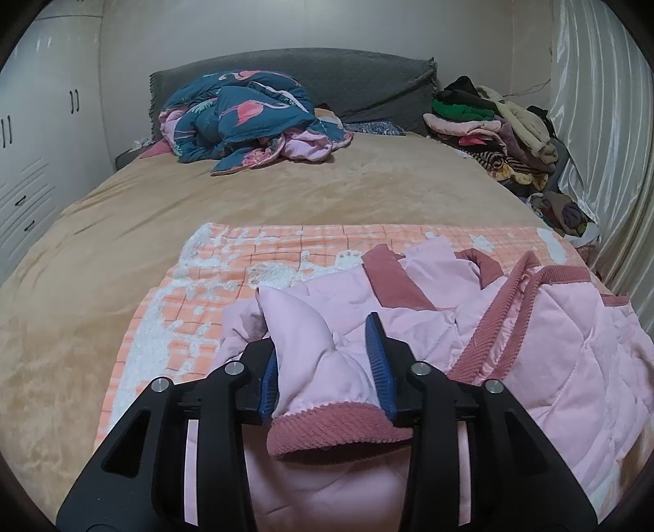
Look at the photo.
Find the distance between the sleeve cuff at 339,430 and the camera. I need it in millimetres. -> Looks like 69 millimetres.
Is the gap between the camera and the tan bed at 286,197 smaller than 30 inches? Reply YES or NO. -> YES
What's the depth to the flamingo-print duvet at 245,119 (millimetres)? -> 783 millimetres, roughly.
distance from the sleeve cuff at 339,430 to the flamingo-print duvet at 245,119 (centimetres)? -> Estimated: 96.4 centimetres.
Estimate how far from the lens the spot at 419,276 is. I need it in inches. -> I'd estimate 13.2 inches.
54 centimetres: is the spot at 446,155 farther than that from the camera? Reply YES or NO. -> YES
